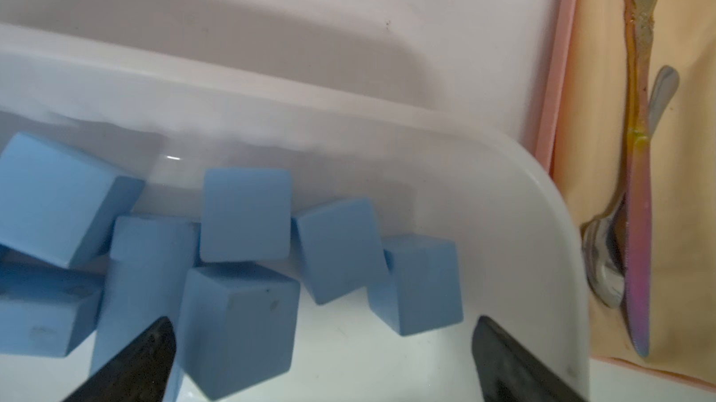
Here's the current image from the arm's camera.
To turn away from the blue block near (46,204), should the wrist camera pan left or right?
right
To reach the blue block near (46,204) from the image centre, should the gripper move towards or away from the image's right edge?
away from
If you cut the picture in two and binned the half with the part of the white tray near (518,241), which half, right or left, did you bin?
right
